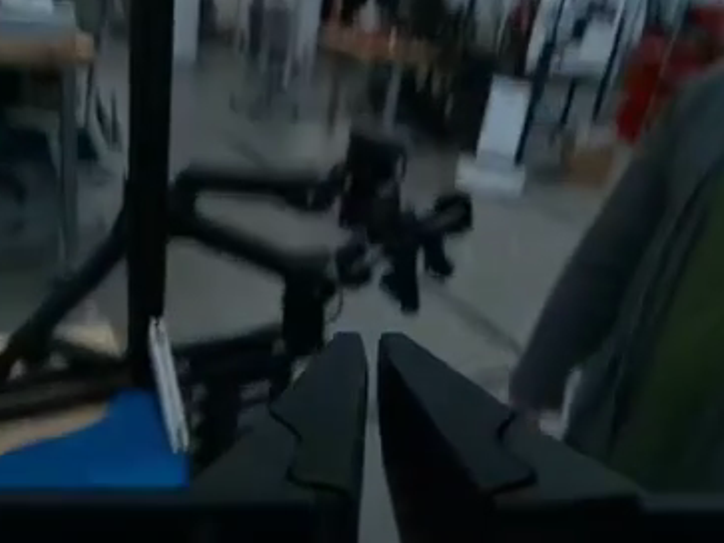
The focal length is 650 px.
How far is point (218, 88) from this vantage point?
16.763 ft

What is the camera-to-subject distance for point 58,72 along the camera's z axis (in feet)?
7.79

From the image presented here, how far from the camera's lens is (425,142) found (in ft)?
17.58

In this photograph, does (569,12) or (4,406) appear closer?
(4,406)

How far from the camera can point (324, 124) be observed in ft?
15.98

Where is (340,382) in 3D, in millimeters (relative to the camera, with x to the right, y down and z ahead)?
(-3, 14, 85)

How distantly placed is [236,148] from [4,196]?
1587 mm

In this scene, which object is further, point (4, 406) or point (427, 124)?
point (427, 124)

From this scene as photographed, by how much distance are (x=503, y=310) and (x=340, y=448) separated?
3.28 meters

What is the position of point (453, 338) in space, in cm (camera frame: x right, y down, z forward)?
(40.5, 29.8, 293.4)

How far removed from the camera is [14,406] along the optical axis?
73.8 cm

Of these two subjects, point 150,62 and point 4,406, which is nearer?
point 150,62

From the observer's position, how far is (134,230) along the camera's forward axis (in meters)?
0.73

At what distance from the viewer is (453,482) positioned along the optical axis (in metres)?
0.07

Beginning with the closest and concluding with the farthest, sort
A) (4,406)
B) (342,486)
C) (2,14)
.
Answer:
(342,486)
(4,406)
(2,14)

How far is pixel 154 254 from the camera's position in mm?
751

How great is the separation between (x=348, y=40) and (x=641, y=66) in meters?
2.19

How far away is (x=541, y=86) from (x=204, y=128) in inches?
98.17

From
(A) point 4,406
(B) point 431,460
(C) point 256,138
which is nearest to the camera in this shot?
(B) point 431,460

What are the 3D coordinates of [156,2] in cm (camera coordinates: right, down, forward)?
(-19.8, -25.8, 60.2)

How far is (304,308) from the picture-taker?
948 mm

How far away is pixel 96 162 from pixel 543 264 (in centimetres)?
254.6

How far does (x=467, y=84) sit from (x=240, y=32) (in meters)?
1.86
